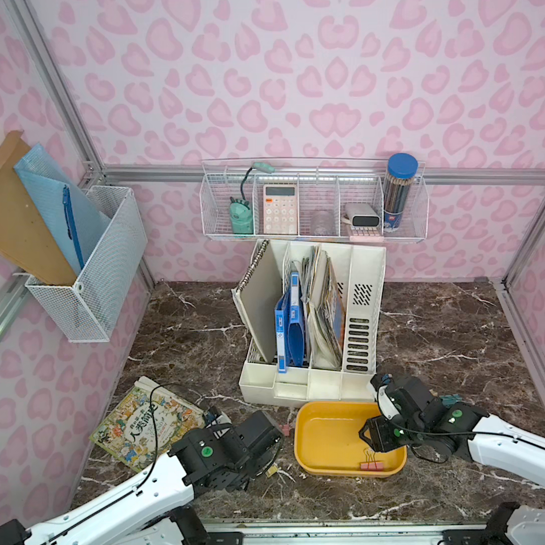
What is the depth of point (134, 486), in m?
0.47
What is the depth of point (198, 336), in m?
1.10
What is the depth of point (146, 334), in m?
1.11
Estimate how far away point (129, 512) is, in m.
0.46
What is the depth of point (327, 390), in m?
0.95
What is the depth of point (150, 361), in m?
1.05
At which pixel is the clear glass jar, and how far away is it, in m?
(322, 222), 0.972 m
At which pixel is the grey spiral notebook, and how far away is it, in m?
(256, 291), 0.831 m
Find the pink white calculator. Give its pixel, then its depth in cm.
(280, 208), 96.8 cm
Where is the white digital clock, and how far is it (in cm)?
(360, 217), 90.1 cm
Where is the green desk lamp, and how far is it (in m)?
(241, 214), 0.924 m
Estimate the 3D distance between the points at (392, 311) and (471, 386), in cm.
31.0
